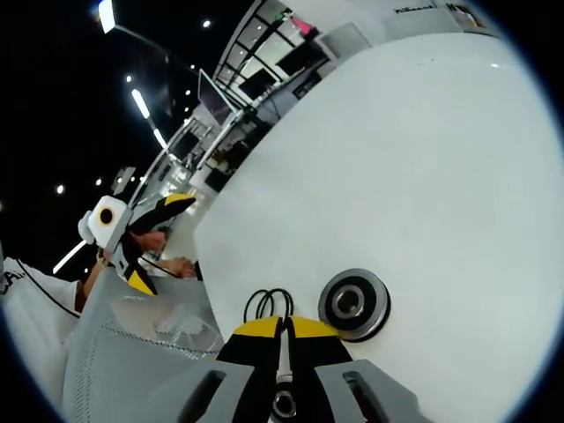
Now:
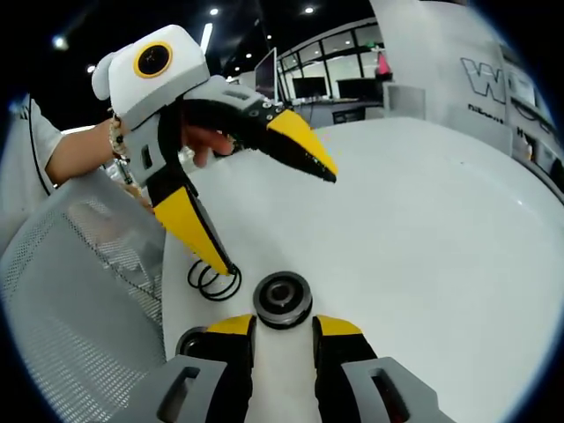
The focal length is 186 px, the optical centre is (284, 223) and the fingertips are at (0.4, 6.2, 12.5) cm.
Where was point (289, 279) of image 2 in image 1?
[350, 281]
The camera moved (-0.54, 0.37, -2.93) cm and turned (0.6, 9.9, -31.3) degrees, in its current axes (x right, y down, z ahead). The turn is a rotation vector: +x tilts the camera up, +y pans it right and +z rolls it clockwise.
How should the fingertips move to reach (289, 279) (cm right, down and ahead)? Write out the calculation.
In image 1: (350, 281)
Lens distortion: too large to triangulate
Estimated depth ≈ 13.1 cm
Right of the camera ≈ 0.4 cm
Down from the camera ≈ 4.1 cm
Offset = (right, down, depth) - fingertips = (0.4, 4.1, 13.1) - (0.4, 6.2, 12.5) = (0.0, -2.1, 0.6) cm
Between the fingers? no
